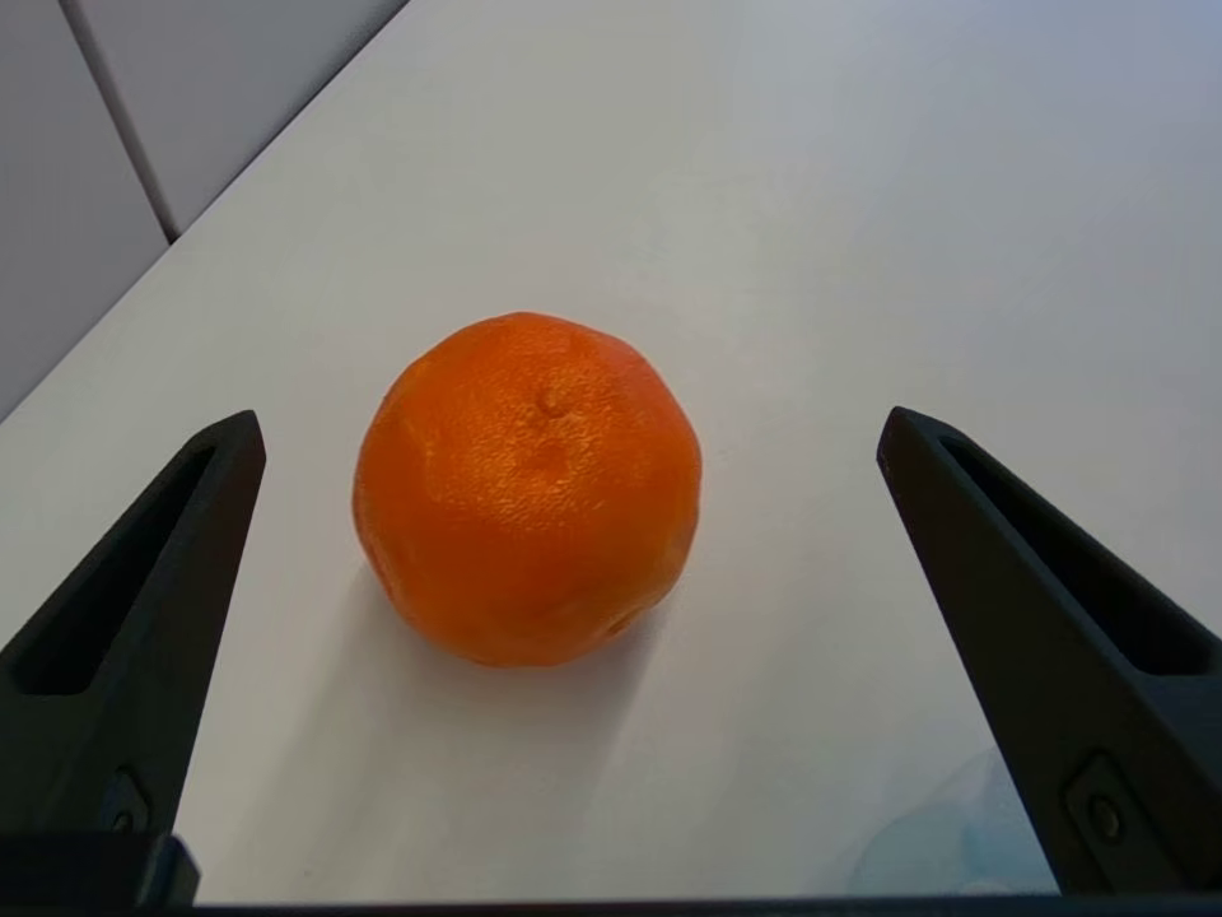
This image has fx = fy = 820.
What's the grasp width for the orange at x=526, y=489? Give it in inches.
2.8 in

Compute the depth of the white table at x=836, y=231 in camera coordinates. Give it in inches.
11.0 in

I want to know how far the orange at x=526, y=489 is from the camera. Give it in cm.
14.9 cm

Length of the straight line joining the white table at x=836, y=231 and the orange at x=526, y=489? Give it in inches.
7.5 in

